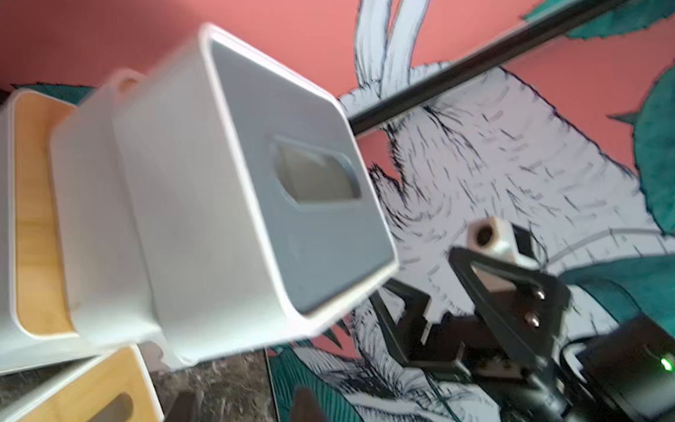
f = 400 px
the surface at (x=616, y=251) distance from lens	0.684 meters.
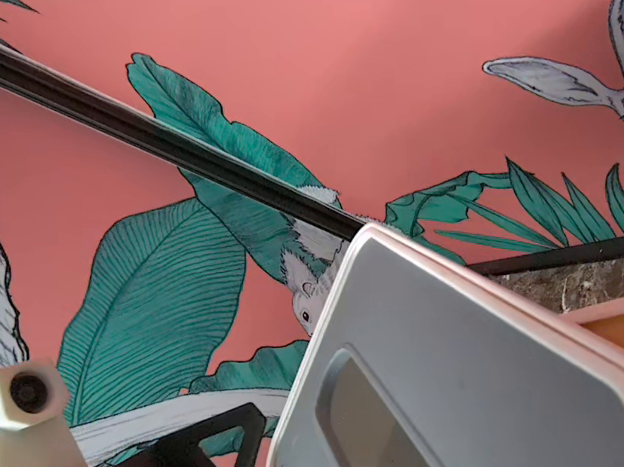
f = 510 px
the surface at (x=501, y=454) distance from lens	0.102 meters.
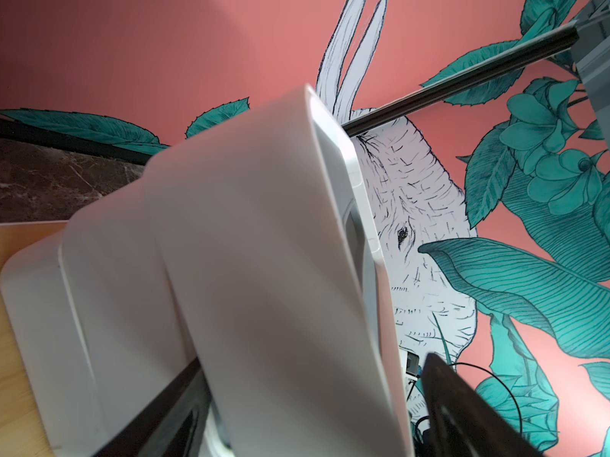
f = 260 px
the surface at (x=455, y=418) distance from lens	0.074 meters.
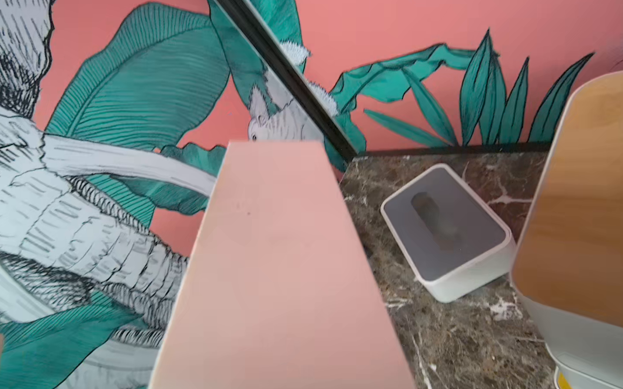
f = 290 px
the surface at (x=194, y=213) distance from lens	0.566 meters.
